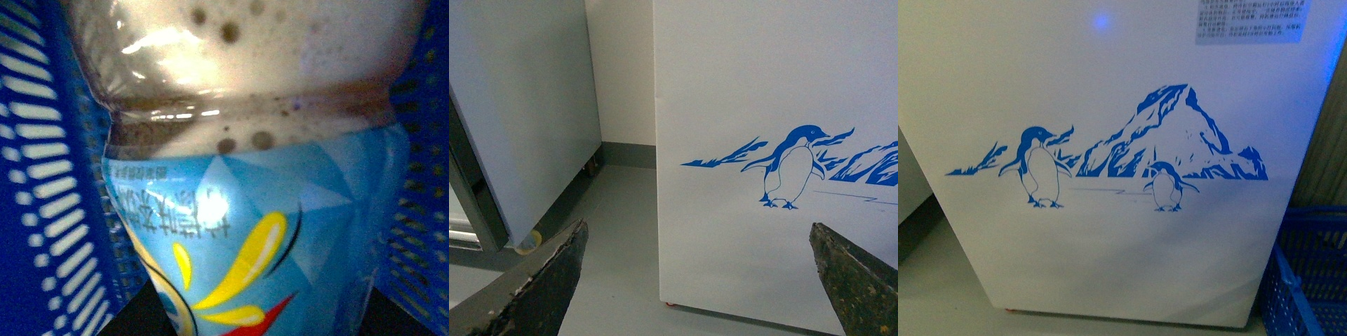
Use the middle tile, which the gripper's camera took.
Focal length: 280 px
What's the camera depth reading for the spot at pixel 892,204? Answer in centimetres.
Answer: 37.0
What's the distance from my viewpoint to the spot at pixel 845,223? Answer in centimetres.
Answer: 40.0
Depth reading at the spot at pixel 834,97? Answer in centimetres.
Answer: 31.5
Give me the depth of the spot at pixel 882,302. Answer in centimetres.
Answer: 7.0
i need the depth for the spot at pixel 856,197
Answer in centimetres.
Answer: 37.6
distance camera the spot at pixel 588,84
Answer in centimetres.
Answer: 90.9
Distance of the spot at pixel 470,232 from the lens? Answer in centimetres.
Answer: 60.5
